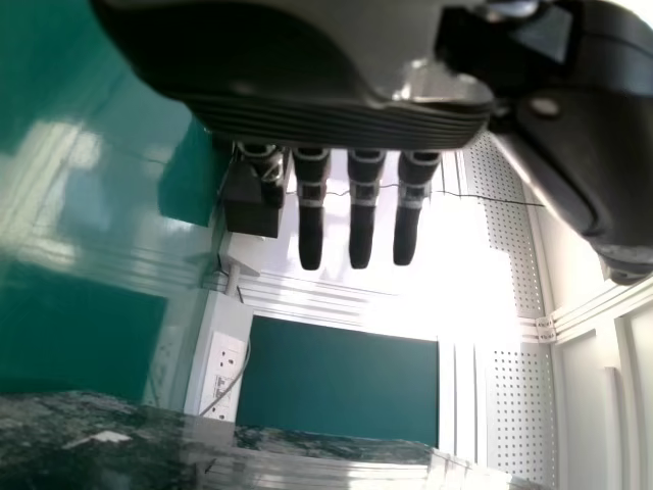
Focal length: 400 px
In this photo, of pixel (466, 189) and pixel (552, 420), the one closer to the camera is pixel (552, 420).
Of pixel (438, 257) and pixel (54, 146), the one sitting further away is pixel (438, 257).
When pixel (94, 385) and pixel (483, 251) are compared by camera distance, the farther is pixel (483, 251).
Pixel (16, 146) sits 6.8 inches from the camera.
The distance separating pixel (94, 385) and pixel (552, 420) is roughly 40.8 inches.
Taking depth into account, pixel (466, 189) and pixel (16, 146) are 47.6 inches apart.
